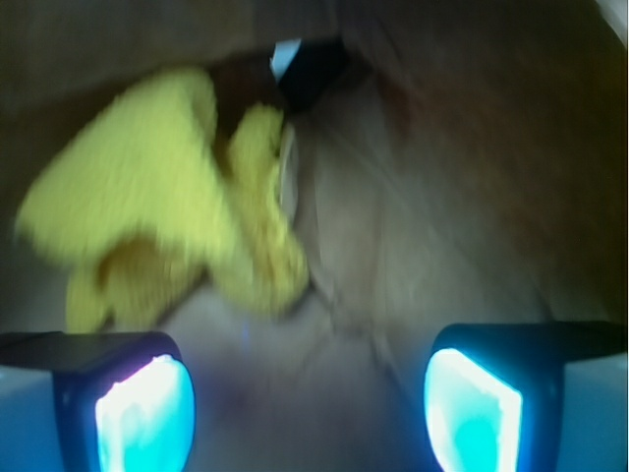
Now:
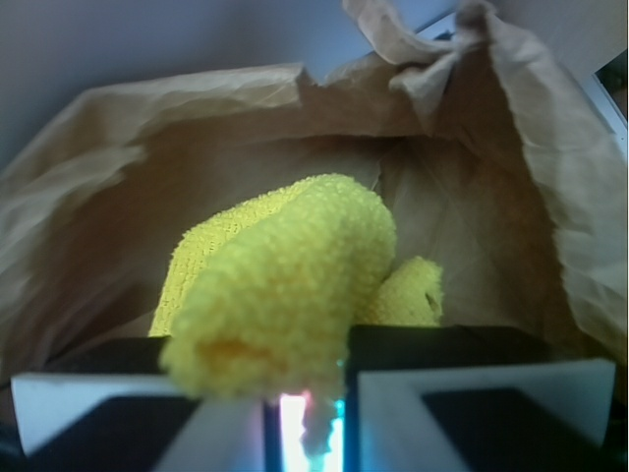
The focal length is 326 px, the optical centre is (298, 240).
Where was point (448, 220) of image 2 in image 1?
[390, 208]
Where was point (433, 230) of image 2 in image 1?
[374, 224]
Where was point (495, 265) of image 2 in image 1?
[466, 257]
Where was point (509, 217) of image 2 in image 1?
[466, 186]
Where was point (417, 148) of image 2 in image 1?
[327, 119]
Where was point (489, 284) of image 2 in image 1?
[466, 284]
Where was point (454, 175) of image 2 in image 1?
[382, 145]
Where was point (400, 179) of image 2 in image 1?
[317, 163]
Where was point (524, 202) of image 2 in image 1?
[480, 157]
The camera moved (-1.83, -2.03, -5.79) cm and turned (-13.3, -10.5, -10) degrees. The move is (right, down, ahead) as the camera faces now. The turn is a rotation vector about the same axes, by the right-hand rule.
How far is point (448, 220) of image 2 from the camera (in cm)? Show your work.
In image 1: (390, 208)
Lens distortion: small
Without the rotation = (390, 208) rotated by (13.3, 10.5, 10) degrees = (477, 148)
Shift in y = 148 - 220 = -72 px
Pixels from centre = 148 - 240 = -92 px
Depth = (focal length * move down - pixels from centre * move ahead) / shift = (326 * (-2.03) - (-92) * (-5.79)) / (-72) = (-661.78 - 532.68) / (-72) = -1194.46 / (-72) = 16.6 cm
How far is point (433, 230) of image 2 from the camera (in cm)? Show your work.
In image 1: (374, 224)
Lens distortion: small
Without the rotation = (374, 224) rotated by (13.3, 10.5, 10) degrees = (453, 163)
Shift in y = 163 - 230 = -67 px
Pixels from centre = 163 - 240 = -77 px
Depth = (focal length * move down - pixels from centre * move ahead) / shift = (326 * (-2.03) - (-77) * (-5.79)) / (-67) = (-661.78 - 445.83) / (-67) = -1107.61 / (-67) = 16.5 cm
